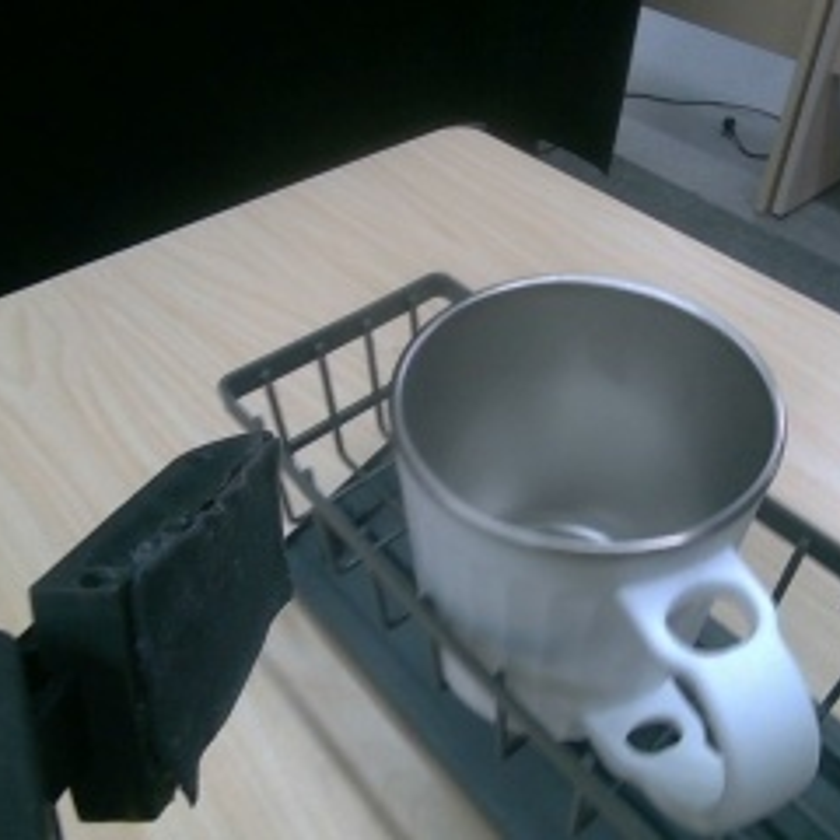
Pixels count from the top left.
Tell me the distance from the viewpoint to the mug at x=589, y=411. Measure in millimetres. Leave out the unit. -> 223
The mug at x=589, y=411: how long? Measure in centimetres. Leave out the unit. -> 12.5
